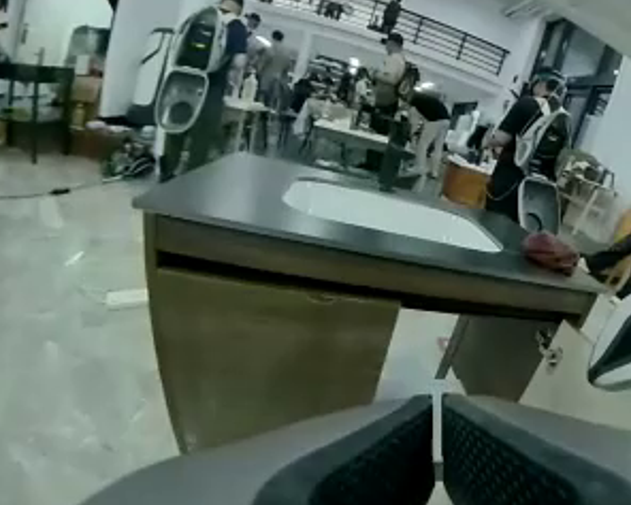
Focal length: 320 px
Q: The cabinet at (x=271, y=356) is how far from the camera? [cm]
A: 54.5cm
Q: The spot at pixel (x=538, y=180) is how far from the camera? [cm]
A: 163.0cm
Q: The spot at pixel (x=487, y=476) is how far from the camera? [cm]
A: 7.3cm
